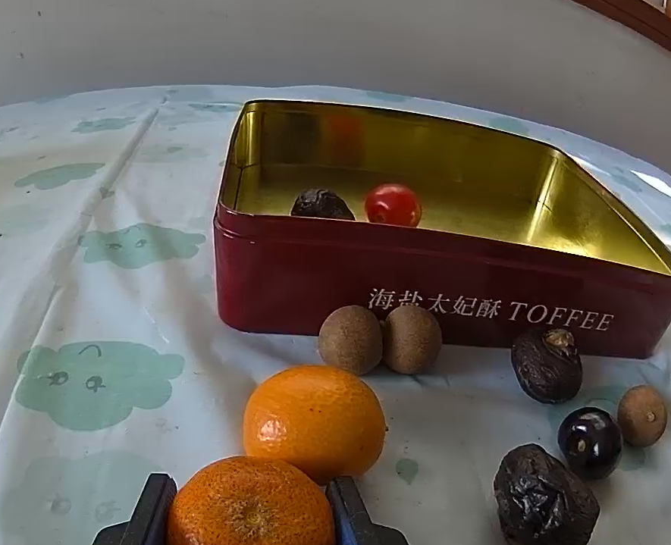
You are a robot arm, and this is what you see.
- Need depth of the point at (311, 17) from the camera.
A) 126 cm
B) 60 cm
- B
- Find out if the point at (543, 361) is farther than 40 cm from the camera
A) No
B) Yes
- A
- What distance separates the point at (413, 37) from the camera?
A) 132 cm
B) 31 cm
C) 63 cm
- C
